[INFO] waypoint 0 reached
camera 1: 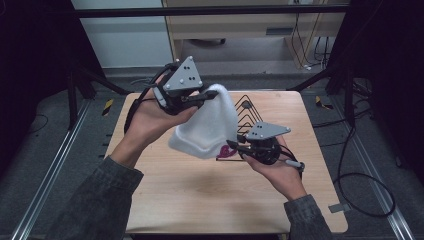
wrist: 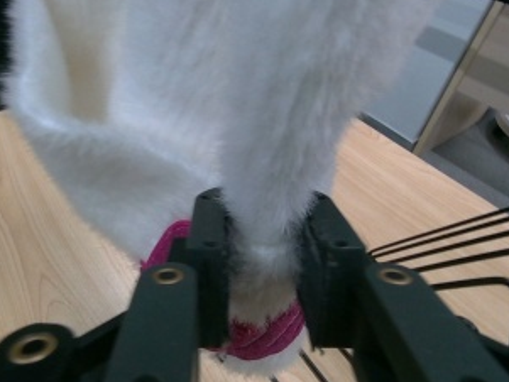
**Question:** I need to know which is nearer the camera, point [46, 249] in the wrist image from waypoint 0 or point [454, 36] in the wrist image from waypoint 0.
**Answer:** point [46, 249] in the wrist image from waypoint 0

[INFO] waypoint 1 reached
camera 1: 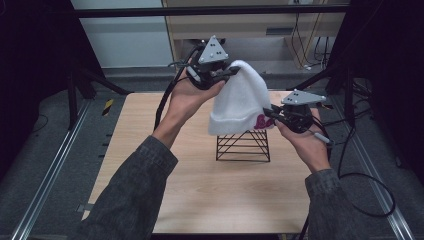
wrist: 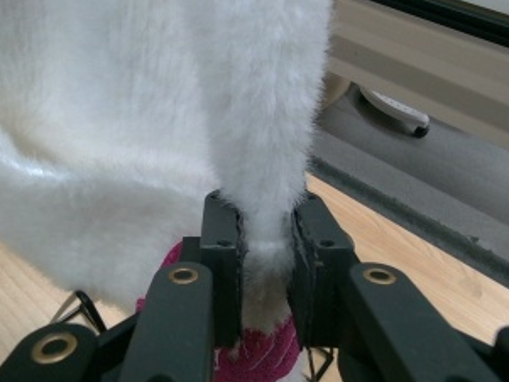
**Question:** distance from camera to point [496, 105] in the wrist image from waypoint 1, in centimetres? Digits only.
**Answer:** 119.3

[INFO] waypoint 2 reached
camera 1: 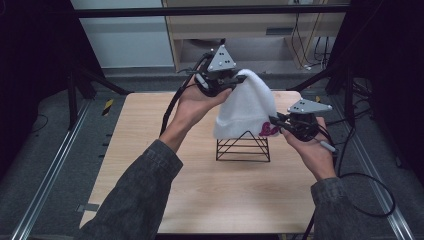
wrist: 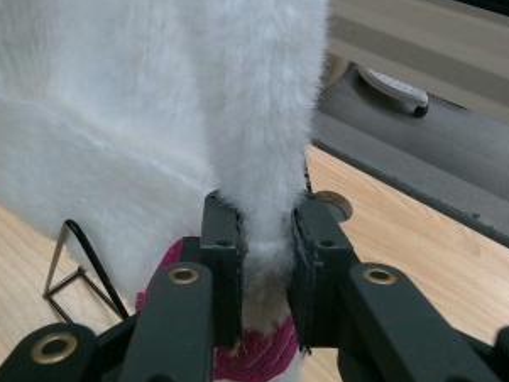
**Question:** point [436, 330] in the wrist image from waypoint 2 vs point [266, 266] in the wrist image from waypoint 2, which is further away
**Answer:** point [266, 266] in the wrist image from waypoint 2

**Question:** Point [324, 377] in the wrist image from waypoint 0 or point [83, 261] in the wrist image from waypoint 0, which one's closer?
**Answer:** point [324, 377] in the wrist image from waypoint 0

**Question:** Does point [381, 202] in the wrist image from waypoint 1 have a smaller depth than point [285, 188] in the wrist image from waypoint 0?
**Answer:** No

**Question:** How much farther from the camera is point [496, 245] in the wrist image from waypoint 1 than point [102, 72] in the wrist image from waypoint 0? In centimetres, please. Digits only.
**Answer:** 121.6

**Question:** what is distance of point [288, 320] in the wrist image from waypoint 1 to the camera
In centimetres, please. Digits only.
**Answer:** 10.5

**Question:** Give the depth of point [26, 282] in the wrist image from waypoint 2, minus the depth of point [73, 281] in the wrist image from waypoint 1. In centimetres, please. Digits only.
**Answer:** 13.3

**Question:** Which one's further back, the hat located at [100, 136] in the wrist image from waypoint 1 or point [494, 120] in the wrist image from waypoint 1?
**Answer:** point [494, 120] in the wrist image from waypoint 1

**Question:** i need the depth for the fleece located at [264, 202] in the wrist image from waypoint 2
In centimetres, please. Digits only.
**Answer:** 9.3

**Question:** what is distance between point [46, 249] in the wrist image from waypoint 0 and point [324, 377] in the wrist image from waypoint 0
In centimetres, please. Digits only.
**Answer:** 26.5

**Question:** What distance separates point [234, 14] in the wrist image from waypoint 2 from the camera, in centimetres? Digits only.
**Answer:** 7.8

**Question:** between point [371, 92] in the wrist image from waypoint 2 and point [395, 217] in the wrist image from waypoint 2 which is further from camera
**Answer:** point [371, 92] in the wrist image from waypoint 2

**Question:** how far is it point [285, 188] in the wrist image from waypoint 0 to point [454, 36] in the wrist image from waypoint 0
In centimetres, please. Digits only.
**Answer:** 146.7

